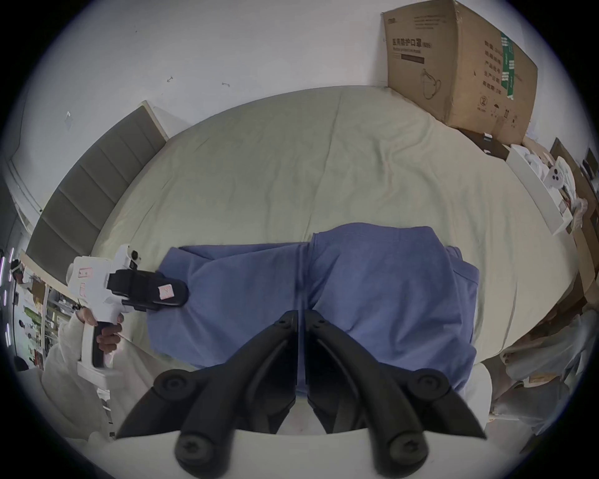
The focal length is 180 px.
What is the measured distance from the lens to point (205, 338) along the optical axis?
0.549ft

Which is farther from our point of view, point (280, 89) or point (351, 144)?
point (280, 89)

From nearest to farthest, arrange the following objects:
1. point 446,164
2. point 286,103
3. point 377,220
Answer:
1. point 377,220
2. point 446,164
3. point 286,103

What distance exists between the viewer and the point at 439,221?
8.13 inches

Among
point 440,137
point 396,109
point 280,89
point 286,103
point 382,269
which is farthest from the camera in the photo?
point 280,89

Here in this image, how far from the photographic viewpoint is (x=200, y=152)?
1.644 ft

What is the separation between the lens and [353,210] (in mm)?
243

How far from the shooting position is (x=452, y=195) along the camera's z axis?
224 mm

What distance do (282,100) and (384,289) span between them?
873 mm

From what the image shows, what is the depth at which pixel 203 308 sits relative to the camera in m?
0.190

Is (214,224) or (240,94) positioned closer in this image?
(214,224)

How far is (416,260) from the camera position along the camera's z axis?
15.8 centimetres

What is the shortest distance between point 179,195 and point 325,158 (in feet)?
1.170

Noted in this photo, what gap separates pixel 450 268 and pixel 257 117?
2.384 ft

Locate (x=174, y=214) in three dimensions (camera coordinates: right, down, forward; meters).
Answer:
(-0.281, -0.058, 0.333)

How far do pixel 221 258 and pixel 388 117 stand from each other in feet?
1.854

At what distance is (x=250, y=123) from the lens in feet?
1.764

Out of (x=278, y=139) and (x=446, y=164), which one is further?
(x=278, y=139)

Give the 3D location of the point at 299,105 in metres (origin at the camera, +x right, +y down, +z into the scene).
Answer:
(0.000, -0.525, 0.561)

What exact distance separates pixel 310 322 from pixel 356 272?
0.091 metres

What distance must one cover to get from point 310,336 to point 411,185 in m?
0.285

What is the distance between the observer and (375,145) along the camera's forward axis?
321 mm

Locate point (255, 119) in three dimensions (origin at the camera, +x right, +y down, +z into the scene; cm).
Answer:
(-16.6, -45.0, 55.2)
